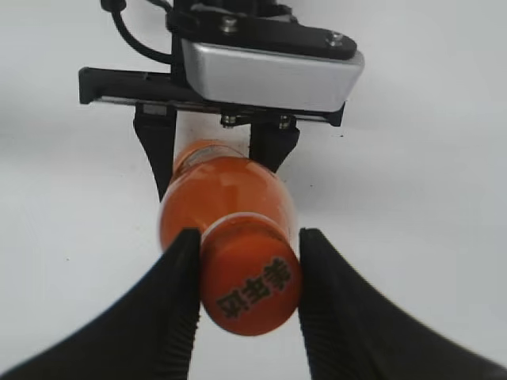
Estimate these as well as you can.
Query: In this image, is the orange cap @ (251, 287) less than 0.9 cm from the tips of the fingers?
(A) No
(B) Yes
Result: A
